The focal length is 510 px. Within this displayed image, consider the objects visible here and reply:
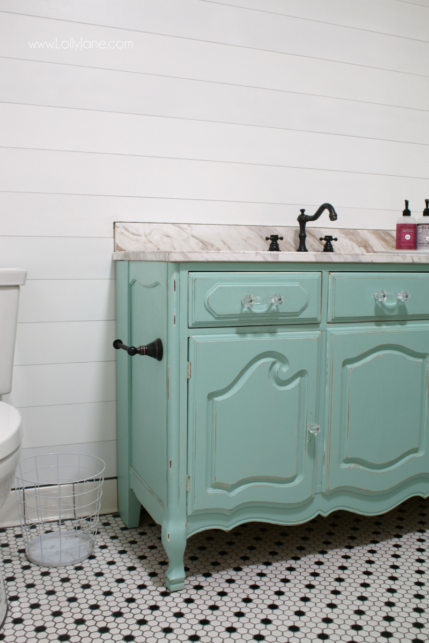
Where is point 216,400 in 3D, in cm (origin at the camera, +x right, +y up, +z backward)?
(0, -20, -127)

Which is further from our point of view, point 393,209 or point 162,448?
point 393,209

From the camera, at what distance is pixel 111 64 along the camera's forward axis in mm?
1597

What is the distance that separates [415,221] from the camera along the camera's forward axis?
1923 mm

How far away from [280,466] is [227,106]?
1191mm

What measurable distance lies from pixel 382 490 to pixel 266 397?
49 centimetres

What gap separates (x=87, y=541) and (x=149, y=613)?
37 centimetres

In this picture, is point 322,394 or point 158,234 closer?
point 322,394

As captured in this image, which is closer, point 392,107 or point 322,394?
point 322,394

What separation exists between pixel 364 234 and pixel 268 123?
1.81ft

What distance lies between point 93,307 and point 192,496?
2.32 feet

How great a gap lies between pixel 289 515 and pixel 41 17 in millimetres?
1619

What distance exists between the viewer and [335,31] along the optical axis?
1.86m

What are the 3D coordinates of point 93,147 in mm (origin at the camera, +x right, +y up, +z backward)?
(-383, 550, -1604)

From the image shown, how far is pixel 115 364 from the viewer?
1.71 m

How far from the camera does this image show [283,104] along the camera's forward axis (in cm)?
181

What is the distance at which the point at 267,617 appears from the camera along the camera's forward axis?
47.5 inches

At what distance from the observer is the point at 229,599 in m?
1.27

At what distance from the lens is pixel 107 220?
5.41 feet

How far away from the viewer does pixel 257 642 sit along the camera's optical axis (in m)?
1.12

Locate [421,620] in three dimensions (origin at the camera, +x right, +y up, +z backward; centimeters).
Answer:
(49, -71, -120)

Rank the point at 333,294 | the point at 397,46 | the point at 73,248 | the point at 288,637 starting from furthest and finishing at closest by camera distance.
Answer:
1. the point at 397,46
2. the point at 73,248
3. the point at 333,294
4. the point at 288,637

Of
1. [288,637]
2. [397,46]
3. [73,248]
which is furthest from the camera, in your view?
[397,46]
